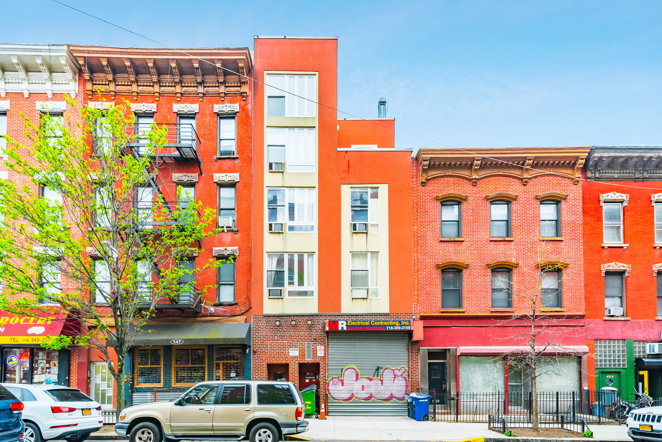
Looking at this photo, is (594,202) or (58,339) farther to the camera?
(594,202)

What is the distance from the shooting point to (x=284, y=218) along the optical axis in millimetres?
22469

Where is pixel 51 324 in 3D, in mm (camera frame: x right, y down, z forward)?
(-10781, 3998, 20250)

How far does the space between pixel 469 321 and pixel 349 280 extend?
5.51 meters

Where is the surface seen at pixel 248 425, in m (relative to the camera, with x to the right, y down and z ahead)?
(-2.18, 5.42, 13.90)

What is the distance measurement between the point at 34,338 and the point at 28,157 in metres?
7.78

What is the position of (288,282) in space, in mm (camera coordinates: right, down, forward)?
(-1807, 2578, 22172)

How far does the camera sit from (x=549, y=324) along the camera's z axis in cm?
2269

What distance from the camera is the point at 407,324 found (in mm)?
21500

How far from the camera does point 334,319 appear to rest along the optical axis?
71.2 feet

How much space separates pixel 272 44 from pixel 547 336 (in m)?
17.4

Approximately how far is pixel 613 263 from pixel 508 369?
661 centimetres

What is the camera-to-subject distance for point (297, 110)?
23.1m

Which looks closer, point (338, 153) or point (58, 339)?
point (58, 339)

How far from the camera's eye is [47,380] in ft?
68.9

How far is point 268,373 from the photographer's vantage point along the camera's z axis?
22.0 m

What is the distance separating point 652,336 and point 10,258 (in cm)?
2597

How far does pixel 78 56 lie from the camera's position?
22219 mm

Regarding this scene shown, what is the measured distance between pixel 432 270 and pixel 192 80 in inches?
529

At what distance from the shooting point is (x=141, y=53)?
73.1ft

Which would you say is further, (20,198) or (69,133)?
(69,133)
